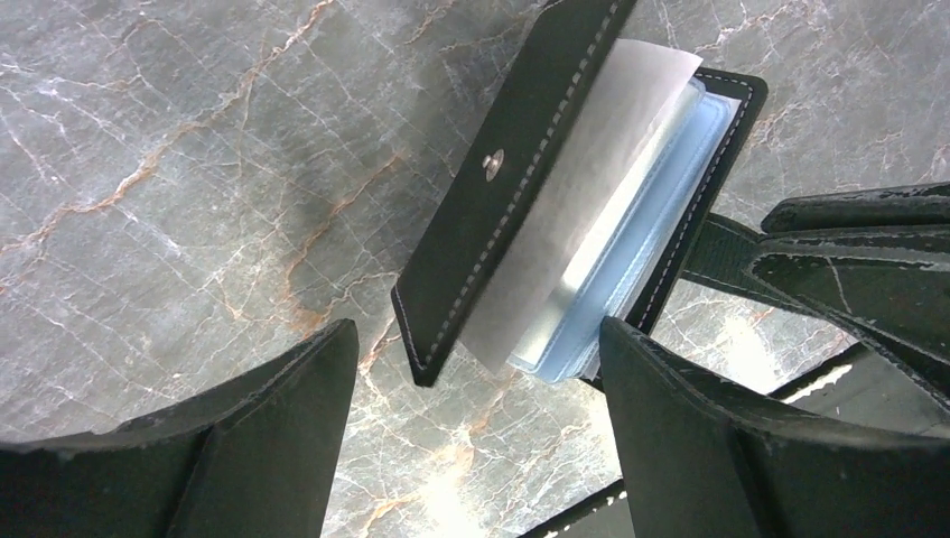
Tell me how much farther the gripper must advance to line up with the card holder at [476, 223]. (in inches) Tell me briefly.
Roughly 0.3 inches ahead of the tips.
